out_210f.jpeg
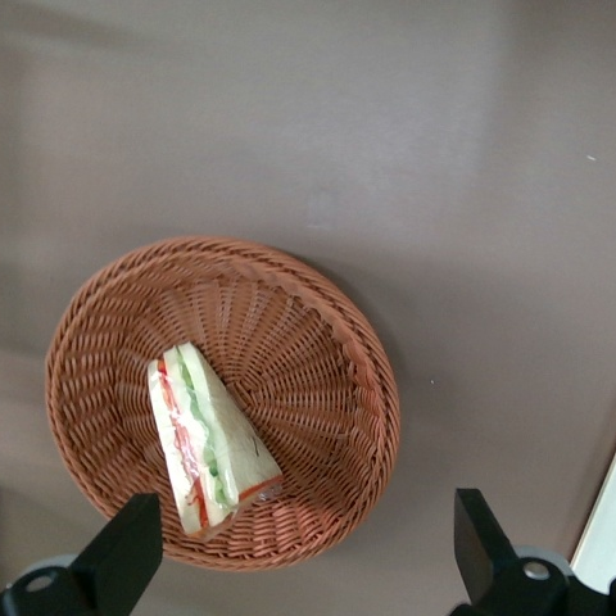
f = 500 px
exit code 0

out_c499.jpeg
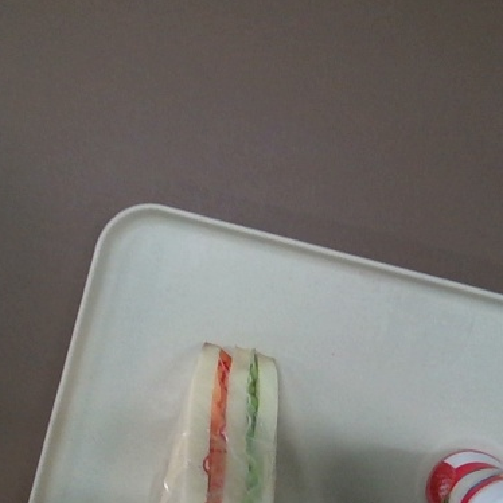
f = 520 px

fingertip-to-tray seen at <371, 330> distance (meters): 0.19
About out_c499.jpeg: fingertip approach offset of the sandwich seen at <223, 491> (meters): 0.07
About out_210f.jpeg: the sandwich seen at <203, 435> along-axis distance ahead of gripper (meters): 0.20
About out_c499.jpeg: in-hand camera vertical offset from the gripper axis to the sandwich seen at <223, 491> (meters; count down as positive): 0.04
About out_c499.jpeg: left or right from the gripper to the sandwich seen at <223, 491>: right
